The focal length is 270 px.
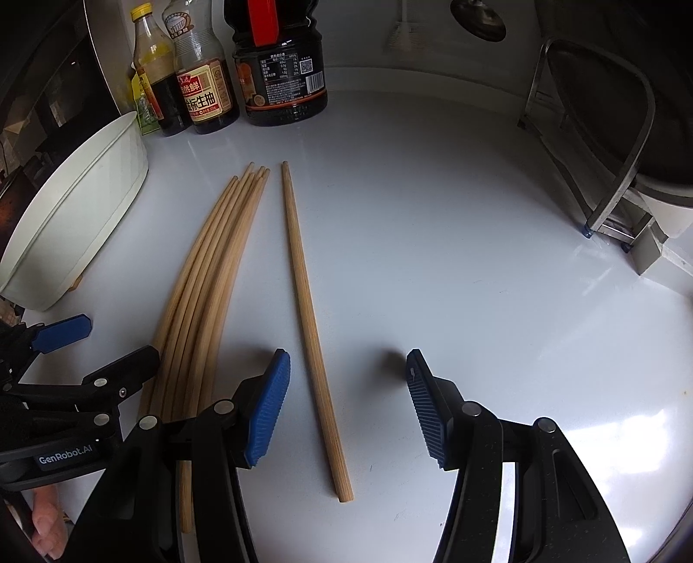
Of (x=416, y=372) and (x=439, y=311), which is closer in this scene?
(x=416, y=372)

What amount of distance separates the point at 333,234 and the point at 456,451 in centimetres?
13.8

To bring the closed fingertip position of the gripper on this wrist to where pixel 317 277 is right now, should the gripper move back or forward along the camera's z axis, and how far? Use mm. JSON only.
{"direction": "forward", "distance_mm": 22}

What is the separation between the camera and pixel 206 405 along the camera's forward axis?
0.114 m

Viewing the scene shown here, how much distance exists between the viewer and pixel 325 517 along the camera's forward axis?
9.0 centimetres

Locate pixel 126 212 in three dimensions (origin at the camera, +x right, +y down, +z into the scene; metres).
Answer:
(-0.239, -0.089, 0.203)

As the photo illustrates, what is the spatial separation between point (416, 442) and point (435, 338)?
5.3cm

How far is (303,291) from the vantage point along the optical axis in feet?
0.472

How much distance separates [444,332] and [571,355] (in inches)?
3.56

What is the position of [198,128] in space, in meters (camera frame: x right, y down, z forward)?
(-0.197, -0.219, 0.258)

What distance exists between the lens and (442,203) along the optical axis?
177mm

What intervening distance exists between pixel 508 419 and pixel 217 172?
295mm

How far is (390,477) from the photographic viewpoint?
99 mm

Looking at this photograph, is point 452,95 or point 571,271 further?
point 452,95

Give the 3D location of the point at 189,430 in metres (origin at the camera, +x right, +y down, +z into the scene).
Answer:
(-0.051, 0.044, 0.067)

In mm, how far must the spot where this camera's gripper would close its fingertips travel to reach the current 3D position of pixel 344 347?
11

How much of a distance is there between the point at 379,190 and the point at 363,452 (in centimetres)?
16.9

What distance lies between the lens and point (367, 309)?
0.140 metres

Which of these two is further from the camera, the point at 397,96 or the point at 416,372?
the point at 397,96

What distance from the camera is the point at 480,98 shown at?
0.265 m

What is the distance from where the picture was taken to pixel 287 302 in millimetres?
144

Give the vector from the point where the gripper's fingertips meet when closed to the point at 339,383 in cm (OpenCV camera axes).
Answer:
(-0.5, 0.6, -0.7)

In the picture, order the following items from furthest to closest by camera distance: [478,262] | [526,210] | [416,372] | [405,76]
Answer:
[405,76], [526,210], [478,262], [416,372]

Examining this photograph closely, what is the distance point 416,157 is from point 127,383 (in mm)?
261

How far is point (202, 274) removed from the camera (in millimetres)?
150

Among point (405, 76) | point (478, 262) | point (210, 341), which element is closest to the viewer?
point (210, 341)

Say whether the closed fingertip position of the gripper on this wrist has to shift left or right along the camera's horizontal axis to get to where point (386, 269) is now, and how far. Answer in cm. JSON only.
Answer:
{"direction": "right", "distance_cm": 2.1}
